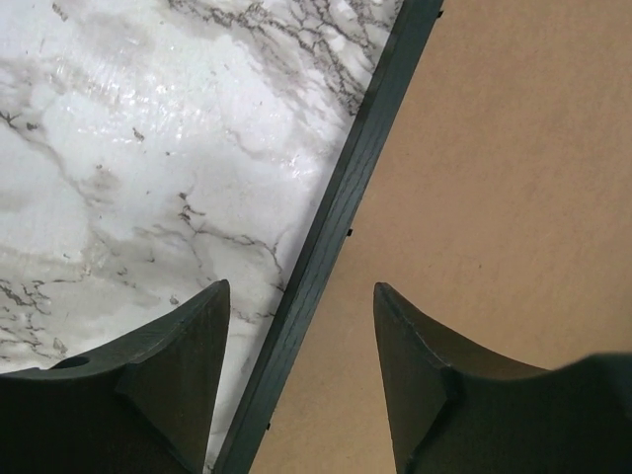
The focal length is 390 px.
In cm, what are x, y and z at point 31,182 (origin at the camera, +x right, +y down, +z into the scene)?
(-12.4, -2.6, 16.4)

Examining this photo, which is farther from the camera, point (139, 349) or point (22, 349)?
point (22, 349)

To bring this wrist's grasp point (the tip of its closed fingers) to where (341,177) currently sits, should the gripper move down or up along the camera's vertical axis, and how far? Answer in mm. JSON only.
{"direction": "up", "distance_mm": 52}

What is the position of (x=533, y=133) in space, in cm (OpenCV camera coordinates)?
(13.2, -6.7, 23.7)

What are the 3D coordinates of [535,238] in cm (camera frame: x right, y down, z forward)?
(14.3, -0.2, 25.5)

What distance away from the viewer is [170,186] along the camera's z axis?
0.183 metres

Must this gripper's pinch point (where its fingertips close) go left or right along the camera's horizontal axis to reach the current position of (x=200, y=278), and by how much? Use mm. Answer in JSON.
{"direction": "left", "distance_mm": 53}

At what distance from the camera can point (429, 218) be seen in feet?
0.746

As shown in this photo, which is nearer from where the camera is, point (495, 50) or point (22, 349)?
point (22, 349)

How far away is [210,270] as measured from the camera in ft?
0.647

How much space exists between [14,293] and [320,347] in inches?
5.94

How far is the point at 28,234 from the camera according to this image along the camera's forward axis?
0.168 m

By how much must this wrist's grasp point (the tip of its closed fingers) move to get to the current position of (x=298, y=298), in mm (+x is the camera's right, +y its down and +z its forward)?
(-4, 11, 54)

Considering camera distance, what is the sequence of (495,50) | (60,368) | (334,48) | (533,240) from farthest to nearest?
(533,240) > (495,50) > (334,48) > (60,368)

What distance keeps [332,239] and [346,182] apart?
0.030 metres

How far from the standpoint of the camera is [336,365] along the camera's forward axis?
227 millimetres

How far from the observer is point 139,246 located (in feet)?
0.603

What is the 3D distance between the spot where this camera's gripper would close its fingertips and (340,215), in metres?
0.065

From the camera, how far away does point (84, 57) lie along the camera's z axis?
16.2 centimetres

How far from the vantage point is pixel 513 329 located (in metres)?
0.265

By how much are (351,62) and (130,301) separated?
16.4 centimetres

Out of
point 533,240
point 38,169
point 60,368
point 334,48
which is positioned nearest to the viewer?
point 60,368

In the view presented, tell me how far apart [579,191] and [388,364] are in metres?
0.223

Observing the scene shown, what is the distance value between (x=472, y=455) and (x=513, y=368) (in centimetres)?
1.7

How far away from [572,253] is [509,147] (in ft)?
0.319

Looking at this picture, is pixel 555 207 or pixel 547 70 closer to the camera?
pixel 547 70

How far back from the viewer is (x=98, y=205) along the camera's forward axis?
6.88 inches
